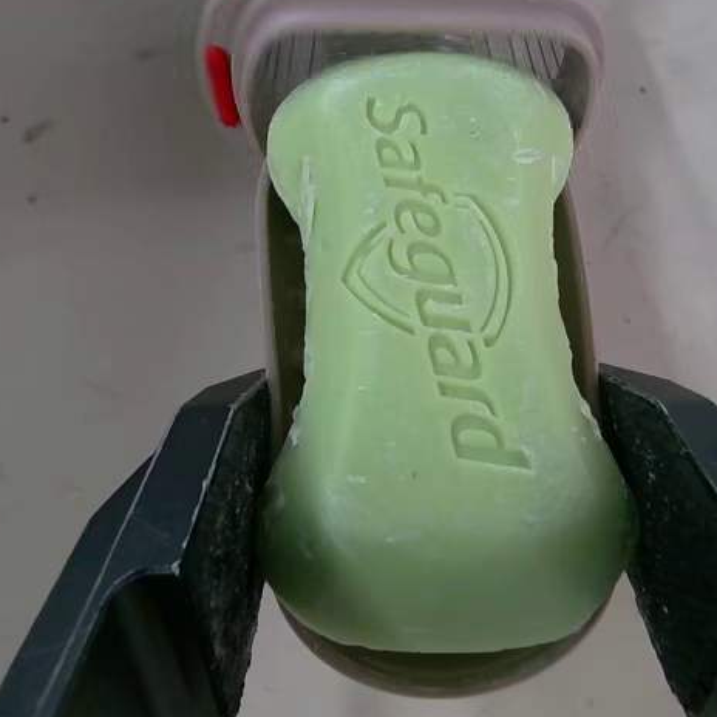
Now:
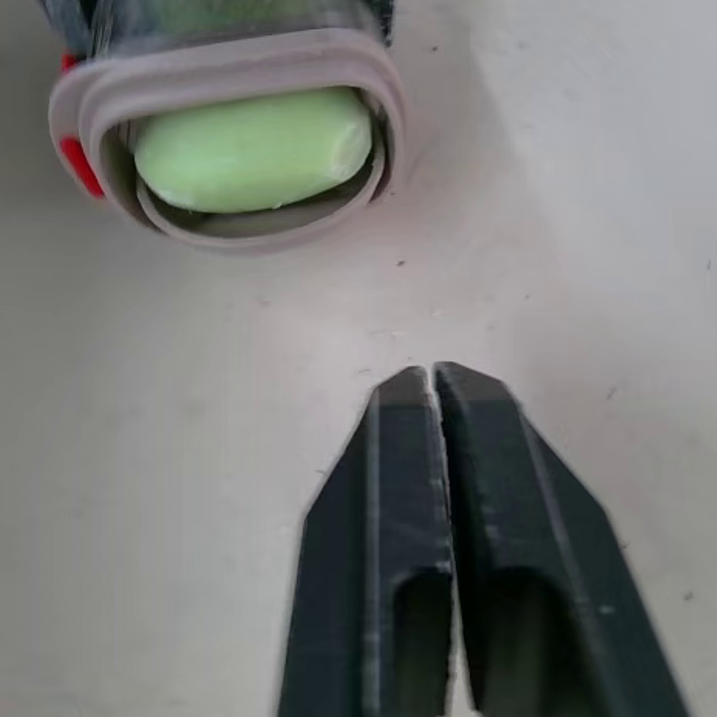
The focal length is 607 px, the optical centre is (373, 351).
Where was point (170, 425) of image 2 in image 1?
hidden
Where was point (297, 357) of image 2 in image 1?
hidden
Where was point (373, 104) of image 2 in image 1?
moved
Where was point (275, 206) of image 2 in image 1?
moved
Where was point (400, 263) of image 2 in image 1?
hidden
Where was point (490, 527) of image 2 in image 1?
on the gripper
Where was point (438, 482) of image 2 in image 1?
on the gripper
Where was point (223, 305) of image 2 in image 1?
hidden
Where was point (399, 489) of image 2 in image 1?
on the gripper
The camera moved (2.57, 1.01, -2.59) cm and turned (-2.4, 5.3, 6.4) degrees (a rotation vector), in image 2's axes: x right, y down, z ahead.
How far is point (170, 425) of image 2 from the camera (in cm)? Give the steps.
Same point in image 1: hidden, so can't triangulate
Depth ≈ 14.3 cm
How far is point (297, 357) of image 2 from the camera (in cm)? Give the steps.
Same point in image 1: hidden, so can't triangulate
Depth ≈ 14.9 cm
